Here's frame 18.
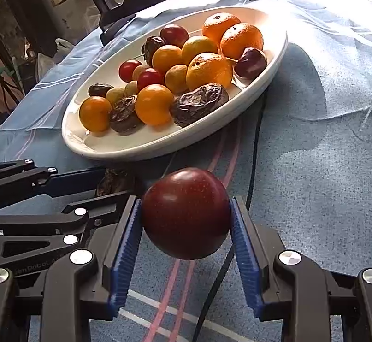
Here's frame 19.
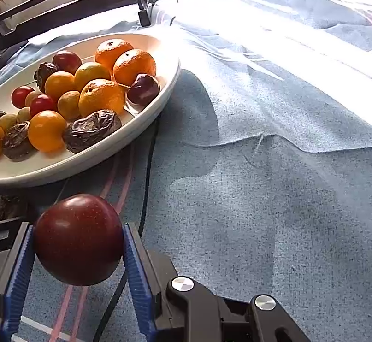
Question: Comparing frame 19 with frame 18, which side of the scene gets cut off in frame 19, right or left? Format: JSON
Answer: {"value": "left"}

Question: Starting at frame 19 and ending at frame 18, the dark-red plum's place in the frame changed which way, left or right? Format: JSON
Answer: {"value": "right"}

